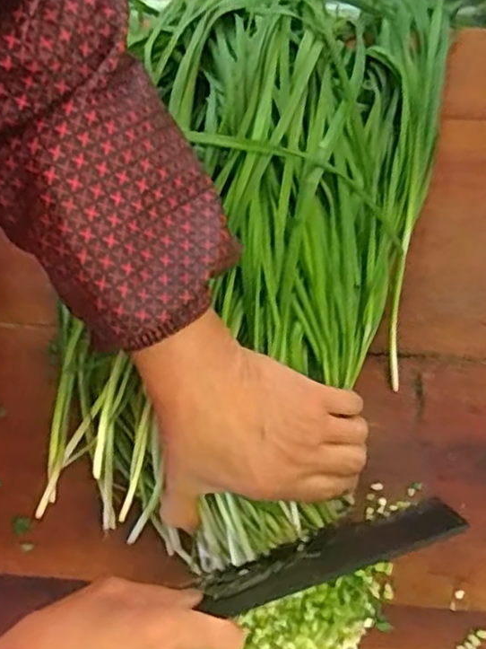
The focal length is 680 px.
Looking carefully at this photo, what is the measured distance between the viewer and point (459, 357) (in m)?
0.478

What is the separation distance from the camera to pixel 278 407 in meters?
0.394

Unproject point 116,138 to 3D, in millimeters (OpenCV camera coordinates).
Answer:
(-59, -86, 323)

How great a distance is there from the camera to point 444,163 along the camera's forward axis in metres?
0.495

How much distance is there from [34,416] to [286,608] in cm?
21.3

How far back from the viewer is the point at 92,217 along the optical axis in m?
0.316

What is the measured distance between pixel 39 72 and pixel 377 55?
282mm

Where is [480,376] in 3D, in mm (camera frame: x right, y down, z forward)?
(167, 37, 473)

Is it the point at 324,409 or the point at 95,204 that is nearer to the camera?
the point at 95,204

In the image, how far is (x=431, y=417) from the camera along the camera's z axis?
1.544ft

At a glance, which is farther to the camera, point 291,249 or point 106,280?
point 291,249

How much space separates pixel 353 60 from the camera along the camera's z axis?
1.576ft

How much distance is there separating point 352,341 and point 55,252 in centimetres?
20.6

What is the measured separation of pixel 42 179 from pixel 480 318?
1.030 feet

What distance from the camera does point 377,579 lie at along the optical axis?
44.5cm

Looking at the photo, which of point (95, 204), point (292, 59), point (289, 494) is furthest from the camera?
point (292, 59)

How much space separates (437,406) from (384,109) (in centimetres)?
21.1

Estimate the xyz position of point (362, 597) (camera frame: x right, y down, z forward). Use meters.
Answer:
(0.078, 0.177, 0.436)

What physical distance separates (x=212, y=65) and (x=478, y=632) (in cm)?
40.7

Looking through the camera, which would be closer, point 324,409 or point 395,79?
point 324,409

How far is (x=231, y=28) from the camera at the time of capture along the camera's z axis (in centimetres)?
45.9

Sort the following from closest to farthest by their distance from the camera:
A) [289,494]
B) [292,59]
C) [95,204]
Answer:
[95,204], [289,494], [292,59]

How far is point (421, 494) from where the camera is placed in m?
0.458
